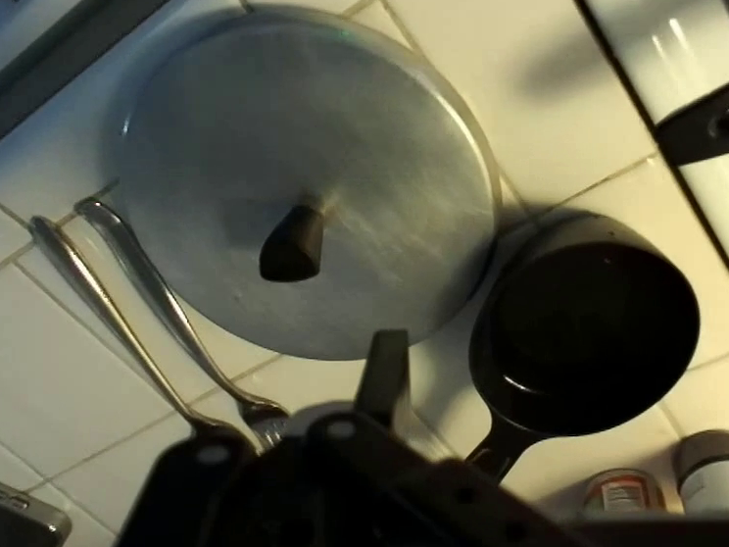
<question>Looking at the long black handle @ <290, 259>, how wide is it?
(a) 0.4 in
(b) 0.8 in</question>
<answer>(b)</answer>
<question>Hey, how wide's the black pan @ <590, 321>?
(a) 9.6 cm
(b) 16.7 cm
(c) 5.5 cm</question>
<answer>(a)</answer>
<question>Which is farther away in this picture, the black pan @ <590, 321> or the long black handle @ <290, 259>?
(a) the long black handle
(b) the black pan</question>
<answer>(b)</answer>
